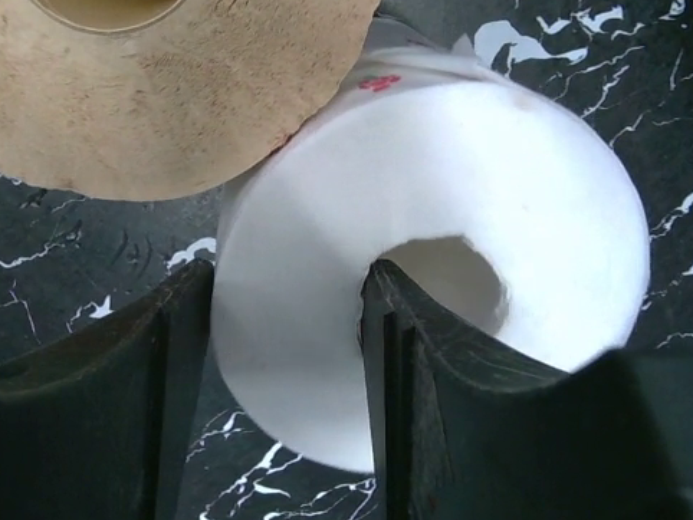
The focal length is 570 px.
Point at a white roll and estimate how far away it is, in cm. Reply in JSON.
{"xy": [488, 201], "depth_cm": 12.4}
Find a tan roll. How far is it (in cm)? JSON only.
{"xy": [144, 28], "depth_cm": 11.0}
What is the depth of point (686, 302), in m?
0.297
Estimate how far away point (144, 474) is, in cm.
8.0
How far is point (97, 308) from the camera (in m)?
0.257
